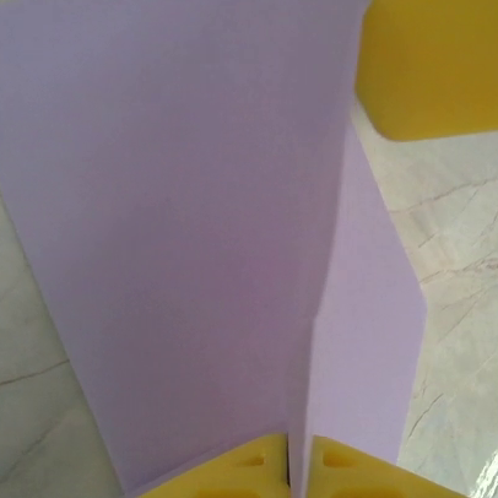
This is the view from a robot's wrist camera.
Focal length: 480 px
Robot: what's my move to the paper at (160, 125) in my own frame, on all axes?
32 mm to the left, 55 mm up and 53 mm forward in the hand's frame.
